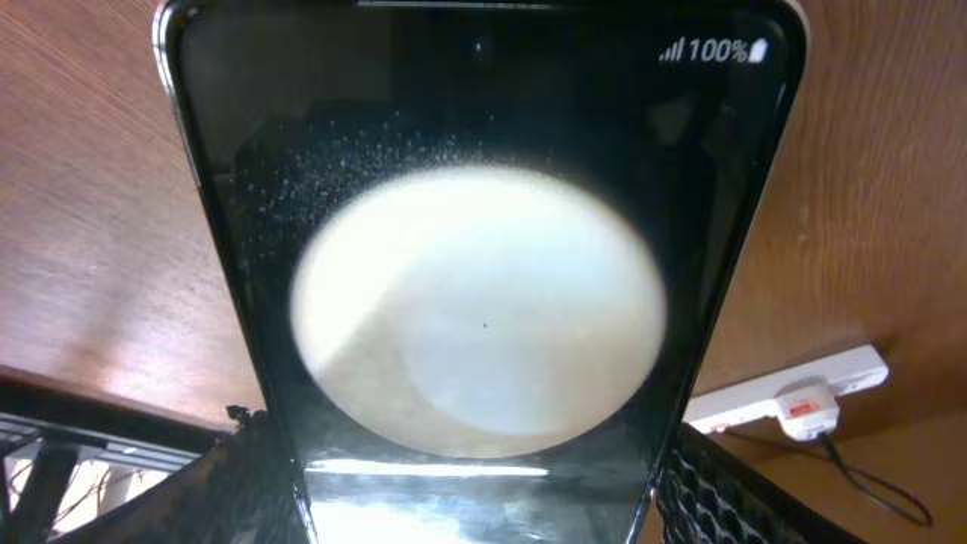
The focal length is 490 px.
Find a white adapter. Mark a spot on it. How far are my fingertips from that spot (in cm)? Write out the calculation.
Where the fingertips would meet: at (479, 446), depth ≈ 9.5 cm
White adapter: at (851, 370), depth ≈ 46.0 cm
Forward = object depth - fingertip depth = 46.0 - 9.5 = 36.5 cm
Right of the fingertips ≈ 34.9 cm
Down from the fingertips ≈ 5.9 cm
Straight-line distance = sqrt(forward^2 + right^2 + down^2) = sqrt(36.5^2 + 34.9^2 + 5.9^2) = 50.8 cm
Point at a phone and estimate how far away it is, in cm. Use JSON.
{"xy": [612, 97], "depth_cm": 5.6}
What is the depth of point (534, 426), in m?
0.081
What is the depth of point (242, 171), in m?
0.061
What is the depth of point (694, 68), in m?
0.054
